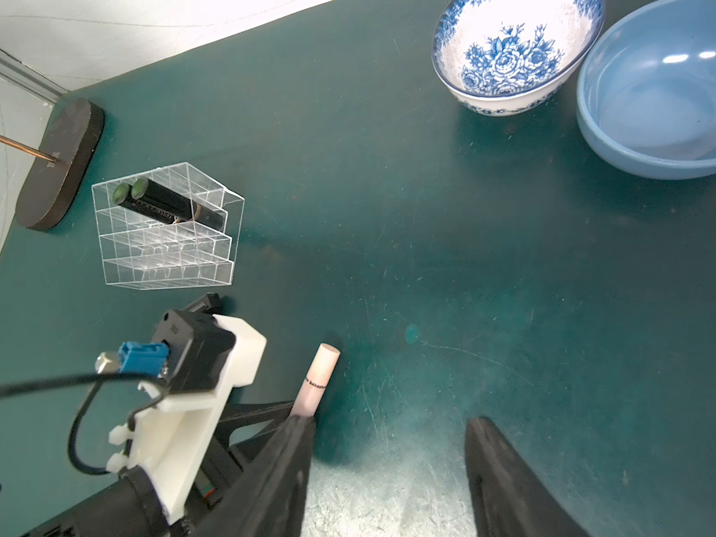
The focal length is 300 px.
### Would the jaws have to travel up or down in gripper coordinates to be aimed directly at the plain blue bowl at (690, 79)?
Up.

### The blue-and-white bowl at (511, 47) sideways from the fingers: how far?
0.110 m right.

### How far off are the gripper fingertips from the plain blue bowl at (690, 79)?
0.310 m.

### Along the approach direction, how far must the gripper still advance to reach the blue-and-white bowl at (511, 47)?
0.251 m.

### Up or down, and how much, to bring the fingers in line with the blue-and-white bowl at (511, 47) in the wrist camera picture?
0.126 m up.

